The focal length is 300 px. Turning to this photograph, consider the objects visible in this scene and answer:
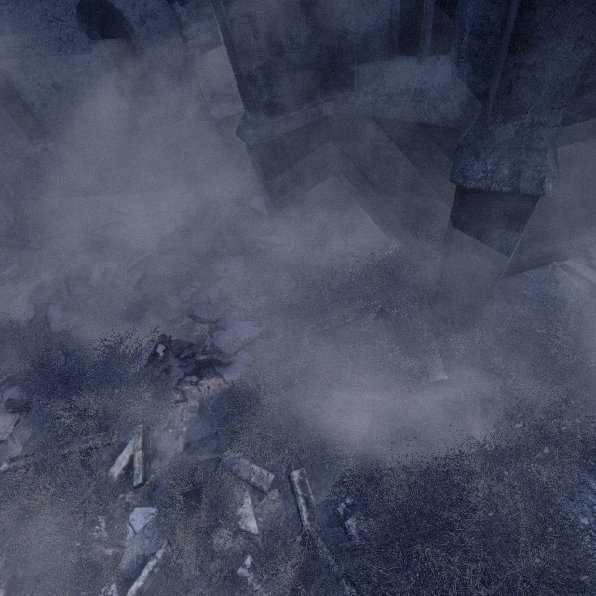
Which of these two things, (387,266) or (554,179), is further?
(387,266)

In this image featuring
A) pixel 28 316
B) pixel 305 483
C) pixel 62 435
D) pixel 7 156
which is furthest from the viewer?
pixel 7 156

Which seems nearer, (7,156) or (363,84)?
(363,84)

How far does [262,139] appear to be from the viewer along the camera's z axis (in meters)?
4.27

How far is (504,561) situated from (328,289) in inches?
144

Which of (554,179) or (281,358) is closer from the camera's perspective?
(554,179)

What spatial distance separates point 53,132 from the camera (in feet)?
22.8

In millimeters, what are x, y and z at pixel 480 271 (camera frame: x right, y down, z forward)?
(2113, -308, 3459)

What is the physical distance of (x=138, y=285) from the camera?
5.67m

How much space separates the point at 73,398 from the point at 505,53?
6.13 metres

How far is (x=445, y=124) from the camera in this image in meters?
3.48

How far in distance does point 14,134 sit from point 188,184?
3.98 metres

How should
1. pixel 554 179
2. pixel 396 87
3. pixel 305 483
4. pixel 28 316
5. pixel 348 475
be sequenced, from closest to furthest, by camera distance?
pixel 554 179 < pixel 348 475 < pixel 305 483 < pixel 396 87 < pixel 28 316

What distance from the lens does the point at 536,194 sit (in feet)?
8.20

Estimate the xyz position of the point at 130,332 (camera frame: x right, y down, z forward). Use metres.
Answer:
(-2.93, 0.61, 5.21)

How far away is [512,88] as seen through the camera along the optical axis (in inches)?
88.4

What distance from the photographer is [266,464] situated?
3.39 meters

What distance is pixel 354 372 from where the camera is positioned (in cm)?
398

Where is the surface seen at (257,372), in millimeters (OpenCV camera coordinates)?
(-555, 1015, 4086)

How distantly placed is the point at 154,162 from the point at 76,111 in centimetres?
173

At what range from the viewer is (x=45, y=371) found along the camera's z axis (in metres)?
4.94

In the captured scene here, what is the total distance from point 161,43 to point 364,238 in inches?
217

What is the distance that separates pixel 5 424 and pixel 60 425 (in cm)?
100
